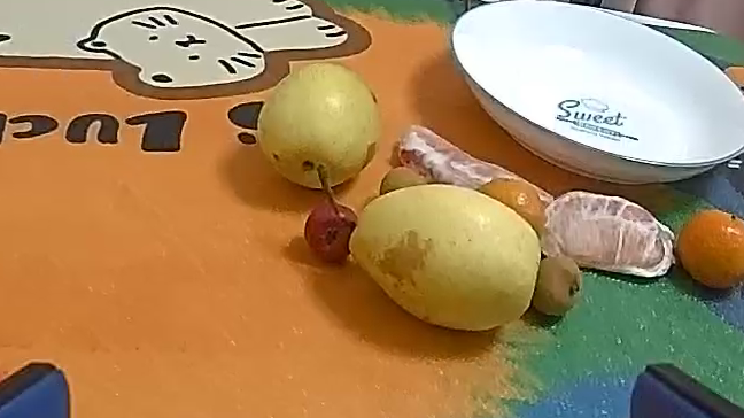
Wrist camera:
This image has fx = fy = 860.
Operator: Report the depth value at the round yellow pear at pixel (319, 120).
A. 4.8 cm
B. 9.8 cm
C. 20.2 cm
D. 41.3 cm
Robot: D
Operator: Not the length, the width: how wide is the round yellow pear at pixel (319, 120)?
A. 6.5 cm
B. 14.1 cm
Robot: A
